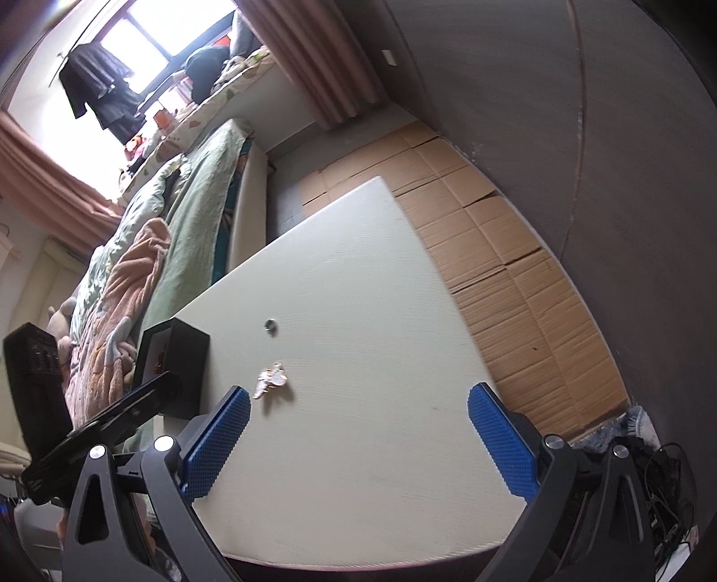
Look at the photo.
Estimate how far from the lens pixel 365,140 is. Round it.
1.24 m
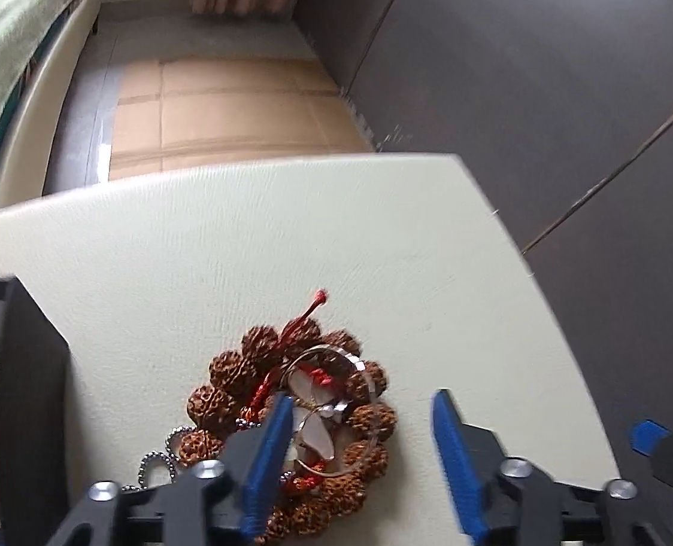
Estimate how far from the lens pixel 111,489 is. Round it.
0.06 m
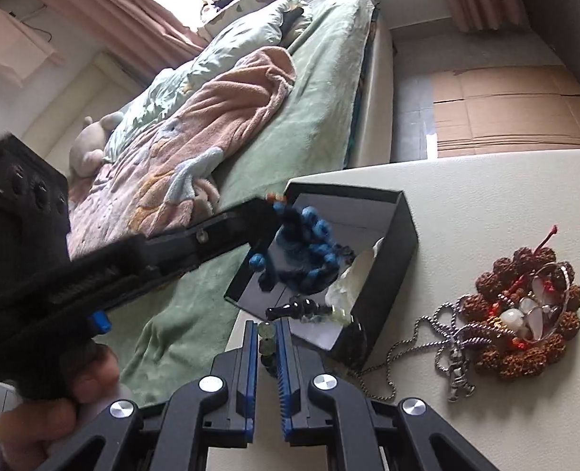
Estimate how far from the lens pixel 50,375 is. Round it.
0.08 m
